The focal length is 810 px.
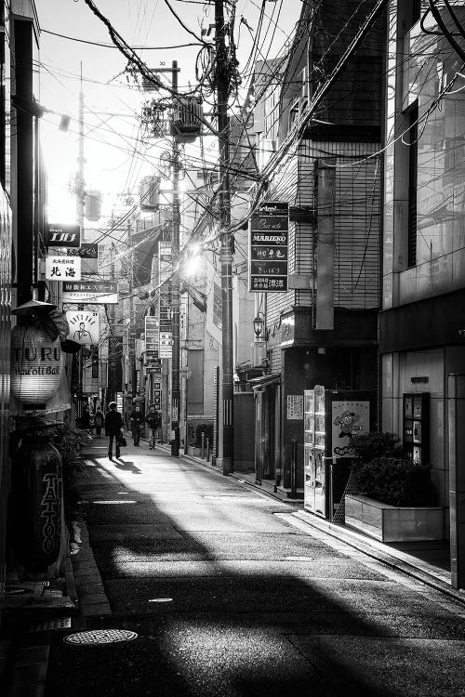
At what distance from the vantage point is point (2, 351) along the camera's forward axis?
5.99 metres

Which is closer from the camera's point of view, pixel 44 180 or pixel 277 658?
pixel 277 658

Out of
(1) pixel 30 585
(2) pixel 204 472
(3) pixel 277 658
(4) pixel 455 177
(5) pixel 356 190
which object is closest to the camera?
(3) pixel 277 658

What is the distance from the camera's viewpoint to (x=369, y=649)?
7492mm

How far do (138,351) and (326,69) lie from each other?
178ft

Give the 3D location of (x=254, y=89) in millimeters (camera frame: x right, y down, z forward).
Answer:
(613, -7262, 22641)

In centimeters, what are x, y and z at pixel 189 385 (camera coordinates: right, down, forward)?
(-245, 208, 4578)

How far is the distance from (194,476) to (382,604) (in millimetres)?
17305

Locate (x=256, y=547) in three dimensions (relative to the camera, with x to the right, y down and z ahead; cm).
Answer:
(39, 324, 1313)

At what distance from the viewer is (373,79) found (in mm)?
21969

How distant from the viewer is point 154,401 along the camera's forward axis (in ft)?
201

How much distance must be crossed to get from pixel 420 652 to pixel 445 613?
6.29 ft

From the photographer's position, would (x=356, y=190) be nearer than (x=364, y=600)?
No

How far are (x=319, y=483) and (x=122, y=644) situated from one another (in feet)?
33.7

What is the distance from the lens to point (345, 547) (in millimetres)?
13734

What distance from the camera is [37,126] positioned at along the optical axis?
17.9 meters

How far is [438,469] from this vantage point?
47.5 ft

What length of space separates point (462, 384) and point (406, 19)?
10.1 m

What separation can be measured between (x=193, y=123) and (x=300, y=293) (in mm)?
7419

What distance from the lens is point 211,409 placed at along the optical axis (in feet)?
151

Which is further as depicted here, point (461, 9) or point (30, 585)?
point (461, 9)

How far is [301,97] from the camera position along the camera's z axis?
74.4 ft

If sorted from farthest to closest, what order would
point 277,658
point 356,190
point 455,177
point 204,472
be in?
point 204,472 > point 356,190 > point 455,177 > point 277,658
